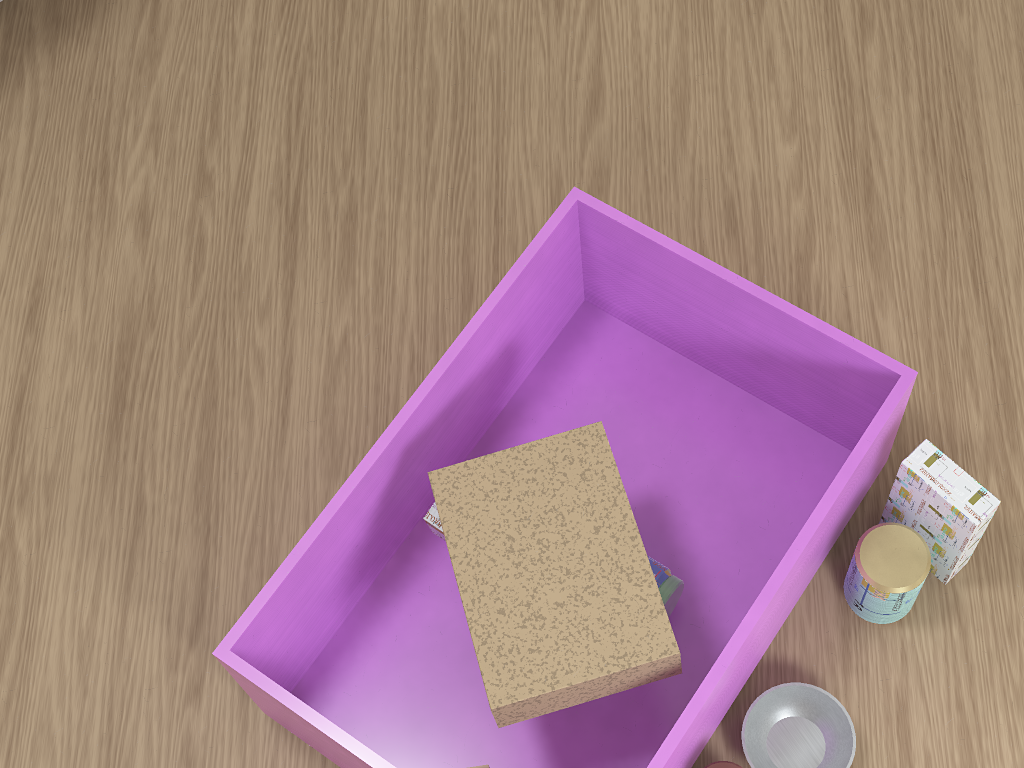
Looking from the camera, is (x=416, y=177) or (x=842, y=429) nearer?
(x=842, y=429)

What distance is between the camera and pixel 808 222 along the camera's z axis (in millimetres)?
1863

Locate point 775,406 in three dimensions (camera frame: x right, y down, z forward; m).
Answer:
(0.293, 0.025, 1.756)

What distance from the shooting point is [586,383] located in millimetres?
1790

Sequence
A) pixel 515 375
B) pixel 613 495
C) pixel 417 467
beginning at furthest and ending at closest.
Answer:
pixel 515 375, pixel 417 467, pixel 613 495

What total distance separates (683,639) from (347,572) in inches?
14.06

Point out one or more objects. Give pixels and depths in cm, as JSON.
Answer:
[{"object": "box", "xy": [940, 507], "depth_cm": 153.7}, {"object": "can", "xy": [886, 572], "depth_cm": 155.7}]

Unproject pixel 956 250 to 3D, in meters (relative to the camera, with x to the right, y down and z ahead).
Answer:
(0.515, -0.155, 1.832)

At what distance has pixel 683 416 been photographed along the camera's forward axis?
176.4 centimetres

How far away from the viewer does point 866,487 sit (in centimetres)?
167.6

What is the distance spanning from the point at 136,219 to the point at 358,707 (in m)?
0.68

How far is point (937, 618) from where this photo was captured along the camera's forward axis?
1.65 m

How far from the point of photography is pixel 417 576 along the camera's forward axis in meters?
1.71

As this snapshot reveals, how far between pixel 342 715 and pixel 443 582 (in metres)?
0.18

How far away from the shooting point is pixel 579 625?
144.2 cm

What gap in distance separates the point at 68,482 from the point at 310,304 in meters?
0.34

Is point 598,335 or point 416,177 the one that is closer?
point 598,335

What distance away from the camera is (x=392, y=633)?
1.68 meters
